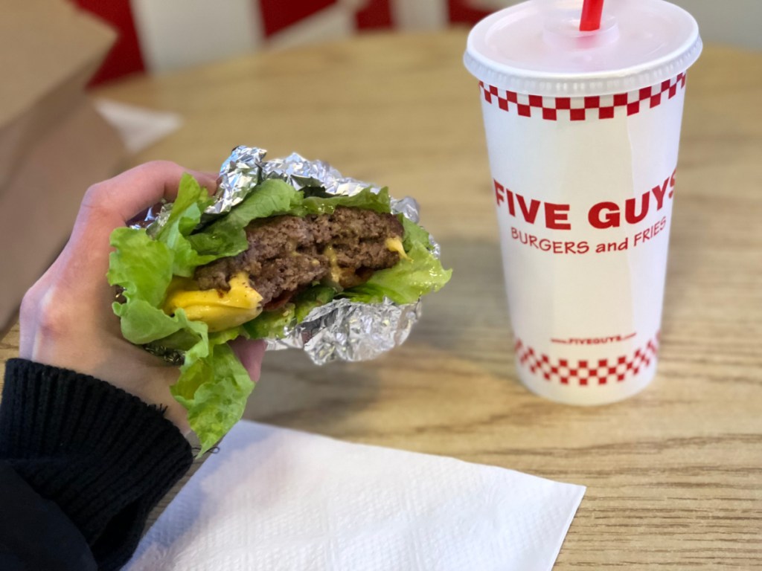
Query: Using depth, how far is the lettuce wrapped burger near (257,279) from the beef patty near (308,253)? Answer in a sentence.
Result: The 3D distance between the lettuce wrapped burger near (257,279) and the beef patty near (308,253) comes to 2.4 cm.
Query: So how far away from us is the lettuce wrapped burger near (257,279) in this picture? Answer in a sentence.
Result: Relative to the camera, the lettuce wrapped burger near (257,279) sits at a depth of 43.8 cm.
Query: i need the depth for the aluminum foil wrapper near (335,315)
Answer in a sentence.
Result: In camera coordinates, the aluminum foil wrapper near (335,315) has a depth of 46.5 cm.
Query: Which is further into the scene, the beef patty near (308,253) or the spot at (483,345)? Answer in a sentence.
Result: Out of the beef patty near (308,253) and the spot at (483,345), the one further from the camera is the spot at (483,345).
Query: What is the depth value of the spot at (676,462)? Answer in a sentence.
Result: The depth at the spot at (676,462) is 46.5 cm.
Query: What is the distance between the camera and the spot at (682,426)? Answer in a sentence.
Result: From the lens, the spot at (682,426) is about 48.3 cm away.
